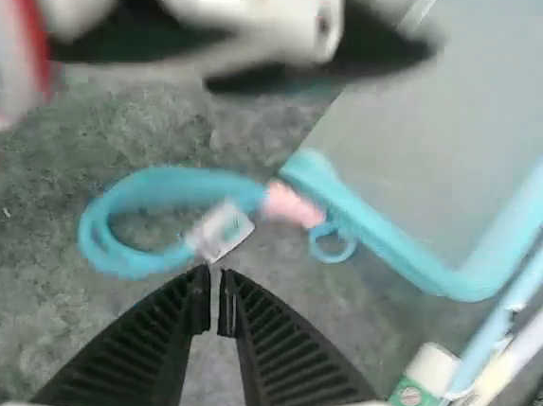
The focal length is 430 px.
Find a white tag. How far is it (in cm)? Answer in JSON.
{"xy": [224, 227], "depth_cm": 21.8}
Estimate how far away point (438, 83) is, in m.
0.231
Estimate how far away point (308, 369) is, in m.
0.092
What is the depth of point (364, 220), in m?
0.222
